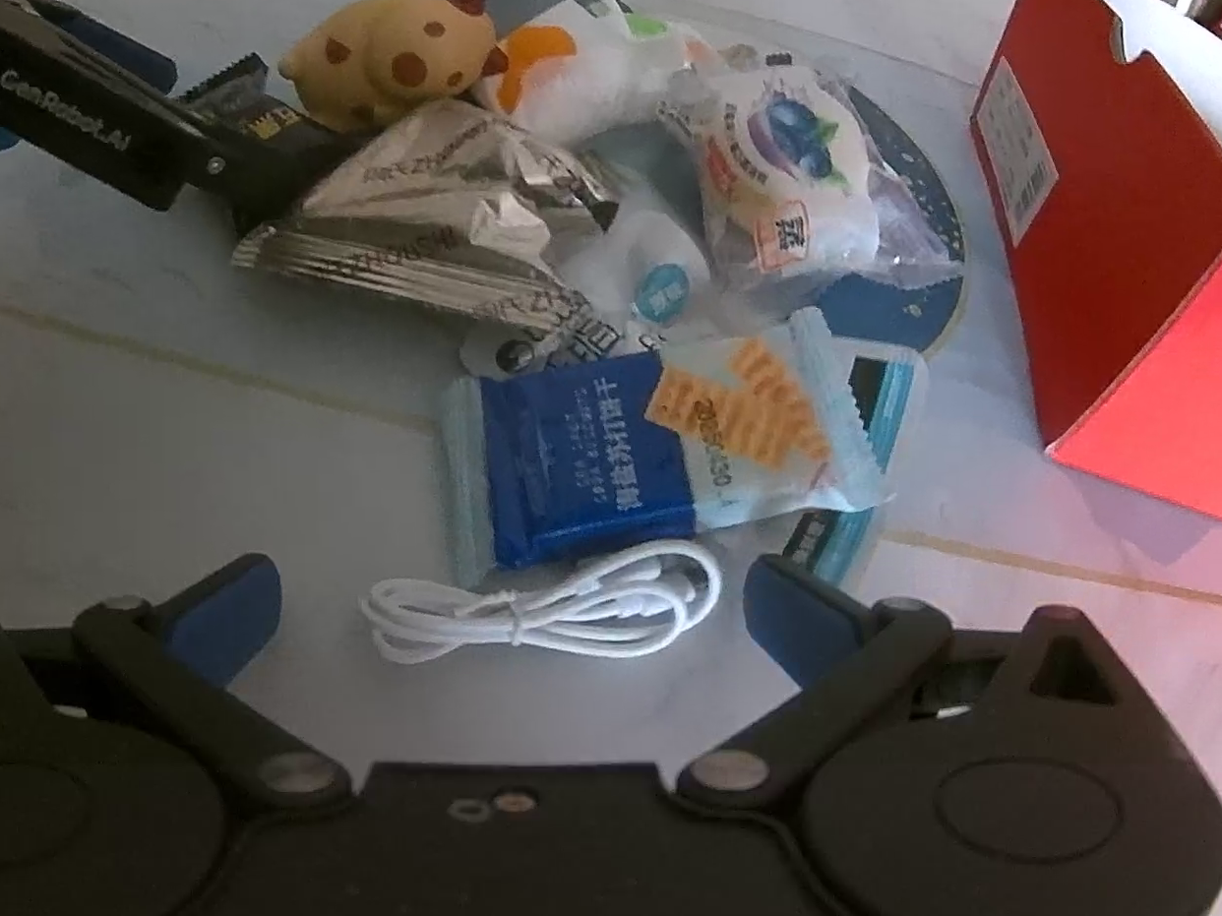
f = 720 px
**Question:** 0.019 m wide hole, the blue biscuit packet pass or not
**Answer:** No.

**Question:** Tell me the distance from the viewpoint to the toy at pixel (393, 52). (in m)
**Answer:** That's 0.214 m.

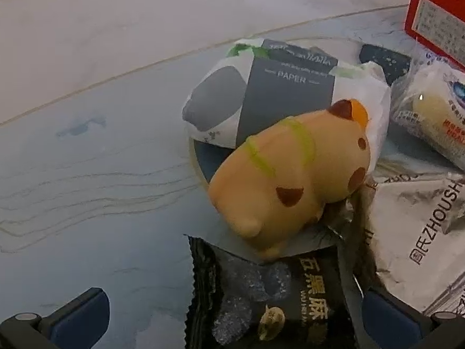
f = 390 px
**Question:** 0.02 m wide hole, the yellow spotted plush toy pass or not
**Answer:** No.

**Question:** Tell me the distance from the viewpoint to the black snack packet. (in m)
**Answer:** That's 0.137 m.

